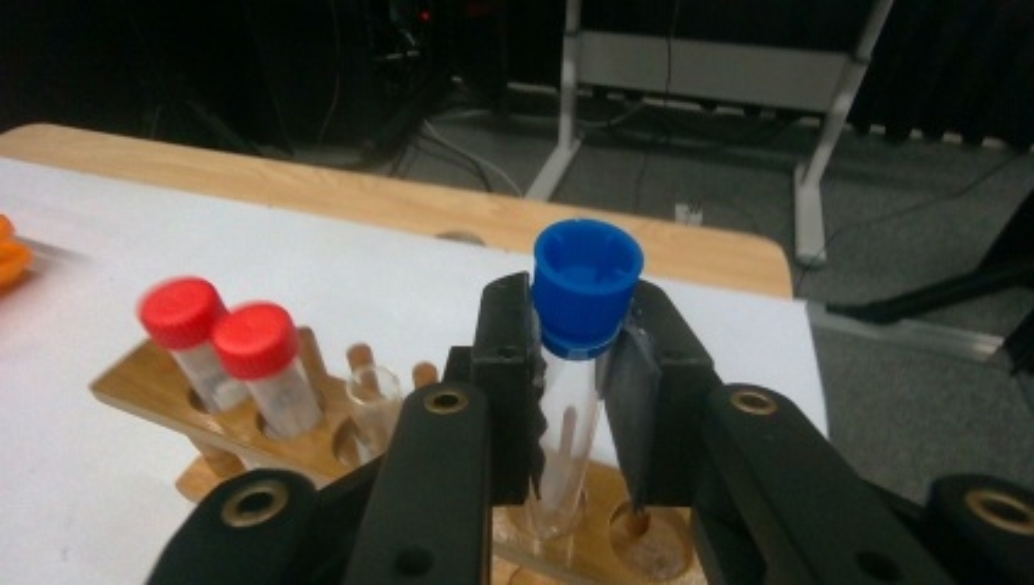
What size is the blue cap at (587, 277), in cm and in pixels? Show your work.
True size ≈ 2.1 cm
Endpoints: (587, 220), (587, 357)
Apparent size = 357 - 220 = 137 px
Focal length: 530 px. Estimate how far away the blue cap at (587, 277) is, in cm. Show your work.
Distance = focal length * true size / apparent size = 530 * 2.1 / 137 = 8.1 cm
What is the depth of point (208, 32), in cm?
138.1
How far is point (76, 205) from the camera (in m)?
0.43
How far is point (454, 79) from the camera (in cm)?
216.1
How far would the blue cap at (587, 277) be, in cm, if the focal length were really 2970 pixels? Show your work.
Distance = focal length * true size / apparent size = 2970 * 2.1 / 137 = 45.5 cm
